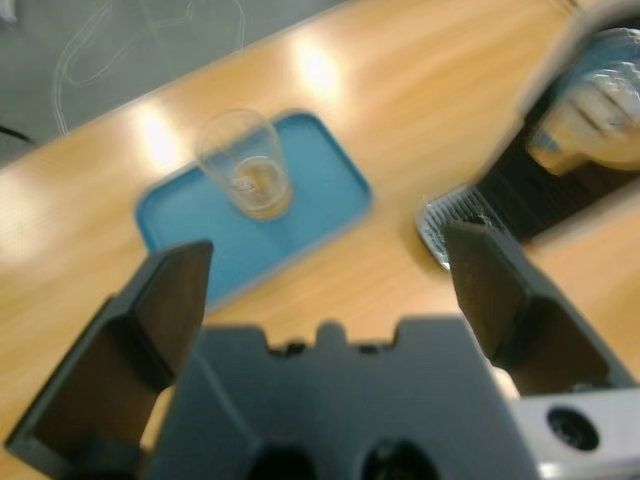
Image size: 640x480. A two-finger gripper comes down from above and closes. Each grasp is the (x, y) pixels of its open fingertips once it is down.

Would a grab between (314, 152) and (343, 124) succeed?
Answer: Yes

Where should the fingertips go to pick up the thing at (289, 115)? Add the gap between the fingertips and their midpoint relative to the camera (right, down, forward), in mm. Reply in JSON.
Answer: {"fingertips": [[324, 154], [343, 134]], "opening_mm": 33, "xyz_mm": [9, -133, 344]}

